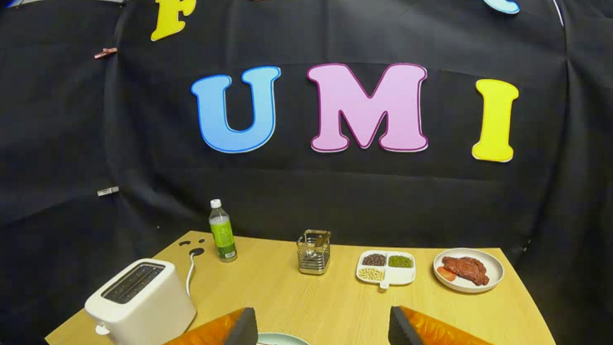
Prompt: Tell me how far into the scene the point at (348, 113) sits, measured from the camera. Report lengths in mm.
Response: 767 mm

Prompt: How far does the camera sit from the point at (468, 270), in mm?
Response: 554 mm

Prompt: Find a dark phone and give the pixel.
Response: no dark phone visible

